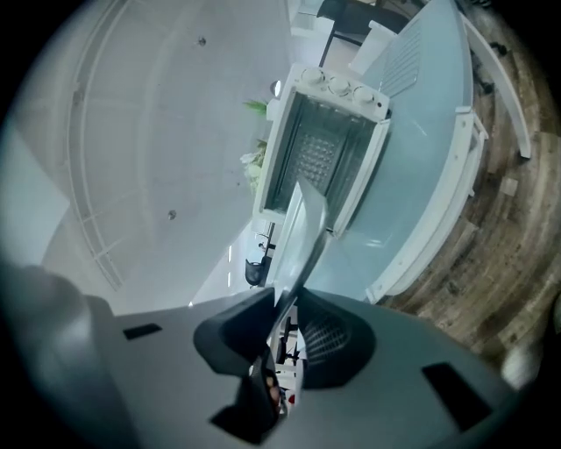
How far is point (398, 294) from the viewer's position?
0.156 meters

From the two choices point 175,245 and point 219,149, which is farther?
point 219,149

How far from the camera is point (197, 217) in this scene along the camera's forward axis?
323.0 cm

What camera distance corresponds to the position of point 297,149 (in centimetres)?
32.7

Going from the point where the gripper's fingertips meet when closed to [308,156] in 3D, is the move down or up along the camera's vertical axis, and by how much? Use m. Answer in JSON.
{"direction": "up", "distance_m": 0.233}

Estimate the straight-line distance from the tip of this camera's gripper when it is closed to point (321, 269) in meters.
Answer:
0.365

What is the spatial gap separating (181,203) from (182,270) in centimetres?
160.9

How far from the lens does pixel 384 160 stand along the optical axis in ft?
0.817

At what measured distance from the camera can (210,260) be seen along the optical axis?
2.771 meters

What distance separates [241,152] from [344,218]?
5.073 m

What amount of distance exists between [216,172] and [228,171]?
553mm

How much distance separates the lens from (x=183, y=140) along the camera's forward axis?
87.92 inches

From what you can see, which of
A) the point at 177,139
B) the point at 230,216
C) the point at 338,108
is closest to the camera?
the point at 338,108

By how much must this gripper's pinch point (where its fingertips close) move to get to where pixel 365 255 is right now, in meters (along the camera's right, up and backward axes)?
(0.168, -0.014, -0.136)

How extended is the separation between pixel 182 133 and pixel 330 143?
11.464 ft

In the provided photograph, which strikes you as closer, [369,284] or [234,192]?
[369,284]

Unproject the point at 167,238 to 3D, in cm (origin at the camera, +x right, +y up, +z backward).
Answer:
(-261.6, -36.0, -232.2)

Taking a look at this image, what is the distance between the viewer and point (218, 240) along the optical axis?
324.5 cm

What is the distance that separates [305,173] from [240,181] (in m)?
4.988

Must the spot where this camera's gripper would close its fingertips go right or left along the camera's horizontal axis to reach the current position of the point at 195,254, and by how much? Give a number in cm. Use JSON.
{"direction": "left", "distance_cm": 205.5}

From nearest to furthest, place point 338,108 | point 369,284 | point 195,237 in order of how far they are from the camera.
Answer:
1. point 369,284
2. point 338,108
3. point 195,237

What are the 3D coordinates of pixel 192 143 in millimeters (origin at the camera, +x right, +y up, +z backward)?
(-2247, 1900, -2476)

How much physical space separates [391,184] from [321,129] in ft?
0.735

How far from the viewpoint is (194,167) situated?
9.156ft

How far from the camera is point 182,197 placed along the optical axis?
8.917 feet

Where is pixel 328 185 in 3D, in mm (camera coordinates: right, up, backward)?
(121, 108, -364)

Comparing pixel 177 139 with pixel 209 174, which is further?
pixel 209 174
